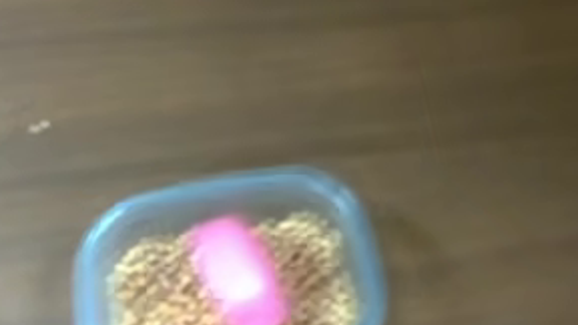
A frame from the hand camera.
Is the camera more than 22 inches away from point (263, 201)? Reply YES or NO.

NO

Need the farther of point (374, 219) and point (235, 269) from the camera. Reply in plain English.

Probably point (374, 219).

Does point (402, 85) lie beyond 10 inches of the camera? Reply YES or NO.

YES

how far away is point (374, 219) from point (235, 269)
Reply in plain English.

Just about 6 inches.

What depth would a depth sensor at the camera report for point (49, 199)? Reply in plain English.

Point (49, 199) sits about 18 inches away.

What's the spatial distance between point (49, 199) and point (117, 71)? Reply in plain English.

Roughly 5 inches in a straight line.

